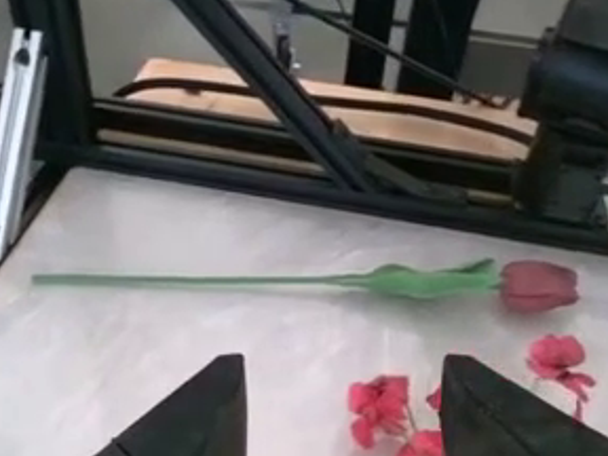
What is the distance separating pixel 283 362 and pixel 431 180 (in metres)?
0.20

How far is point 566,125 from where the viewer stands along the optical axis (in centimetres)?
43.6

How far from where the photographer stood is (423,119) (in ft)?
1.89

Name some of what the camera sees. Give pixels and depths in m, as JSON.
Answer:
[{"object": "maroon tulip", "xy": [539, 283], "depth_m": 0.424}, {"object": "red-pink spray", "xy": [395, 425], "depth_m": 0.345}]

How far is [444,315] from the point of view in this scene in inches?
16.75

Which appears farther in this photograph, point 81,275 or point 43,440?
point 81,275

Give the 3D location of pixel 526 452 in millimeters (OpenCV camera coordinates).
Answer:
(24, 25, 73)

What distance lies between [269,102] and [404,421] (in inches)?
8.66

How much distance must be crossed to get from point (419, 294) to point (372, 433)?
113 mm

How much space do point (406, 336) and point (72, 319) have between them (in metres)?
0.20

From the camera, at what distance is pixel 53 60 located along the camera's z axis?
1.484ft

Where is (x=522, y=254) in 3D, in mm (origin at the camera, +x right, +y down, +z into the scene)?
(149, 19, 470)

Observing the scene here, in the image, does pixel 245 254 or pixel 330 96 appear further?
pixel 330 96

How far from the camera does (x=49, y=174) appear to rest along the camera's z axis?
0.50 metres

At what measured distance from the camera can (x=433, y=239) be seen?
18.81 inches

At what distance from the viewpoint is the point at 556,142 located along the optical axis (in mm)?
450

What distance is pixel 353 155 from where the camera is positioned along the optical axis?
1.544 ft
